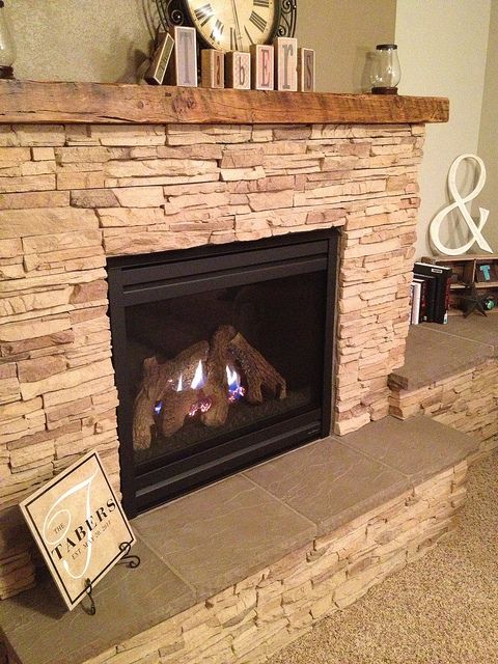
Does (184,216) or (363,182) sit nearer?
(184,216)

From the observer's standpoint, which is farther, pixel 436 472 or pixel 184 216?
pixel 436 472

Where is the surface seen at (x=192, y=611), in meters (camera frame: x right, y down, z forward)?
(-0.14, 0.67, 1.53)

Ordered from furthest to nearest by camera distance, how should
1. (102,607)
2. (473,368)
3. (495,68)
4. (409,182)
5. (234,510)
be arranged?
(495,68) → (473,368) → (409,182) → (234,510) → (102,607)

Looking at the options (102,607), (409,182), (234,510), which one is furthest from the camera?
(409,182)

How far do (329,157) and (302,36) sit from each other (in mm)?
465

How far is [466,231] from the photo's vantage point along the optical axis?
129 inches

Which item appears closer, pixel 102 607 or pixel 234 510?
pixel 102 607

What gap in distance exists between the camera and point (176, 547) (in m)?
1.65

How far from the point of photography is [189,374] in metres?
2.00

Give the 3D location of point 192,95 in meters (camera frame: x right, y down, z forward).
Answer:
(-0.13, -0.56, 1.51)

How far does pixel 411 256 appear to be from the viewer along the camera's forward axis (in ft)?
7.52

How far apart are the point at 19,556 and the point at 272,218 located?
3.59ft

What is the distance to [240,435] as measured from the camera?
201cm

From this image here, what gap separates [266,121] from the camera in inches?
65.6

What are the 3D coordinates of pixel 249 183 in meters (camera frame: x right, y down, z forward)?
(0.00, -0.40, 1.73)

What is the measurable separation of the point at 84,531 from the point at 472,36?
9.03 feet

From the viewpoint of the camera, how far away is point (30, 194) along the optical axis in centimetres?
136

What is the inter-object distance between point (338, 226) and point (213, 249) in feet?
1.65

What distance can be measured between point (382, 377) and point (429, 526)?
1.75ft

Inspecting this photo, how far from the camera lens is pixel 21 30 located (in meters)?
1.49

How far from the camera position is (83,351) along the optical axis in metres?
1.54

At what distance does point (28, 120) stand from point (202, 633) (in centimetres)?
125
